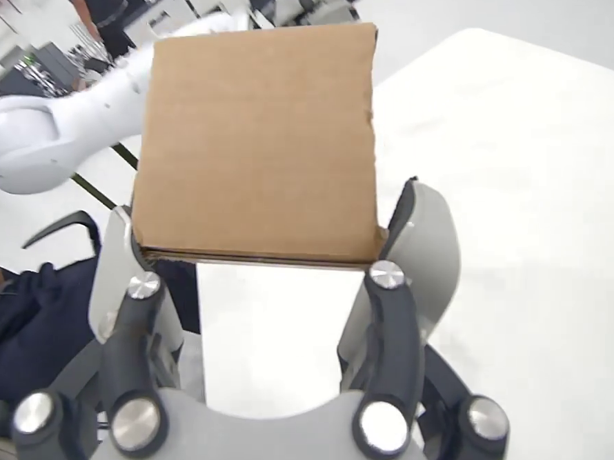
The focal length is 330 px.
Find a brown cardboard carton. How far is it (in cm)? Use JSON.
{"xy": [259, 140], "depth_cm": 10.7}
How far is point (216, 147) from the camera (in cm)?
10.8
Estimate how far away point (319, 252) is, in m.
0.10
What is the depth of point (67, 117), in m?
0.42
